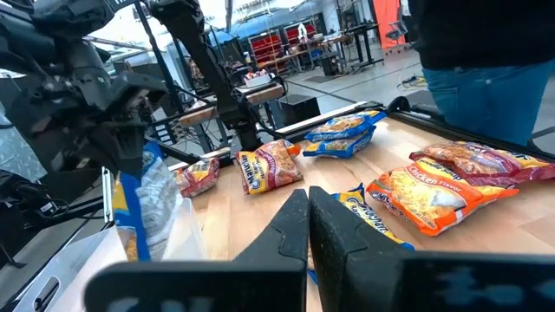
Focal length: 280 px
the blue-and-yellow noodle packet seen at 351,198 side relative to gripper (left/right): right
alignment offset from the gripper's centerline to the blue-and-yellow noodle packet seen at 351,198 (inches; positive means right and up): 4, -5
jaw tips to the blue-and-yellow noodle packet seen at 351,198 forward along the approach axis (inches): 10
